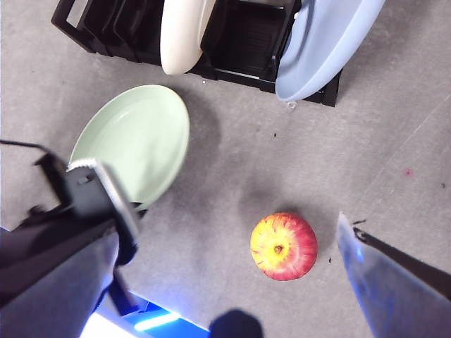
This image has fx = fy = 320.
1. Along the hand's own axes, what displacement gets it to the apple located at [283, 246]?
Right 54 mm, down 121 mm, forward 159 mm.
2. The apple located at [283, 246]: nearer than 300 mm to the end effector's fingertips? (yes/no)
Yes.
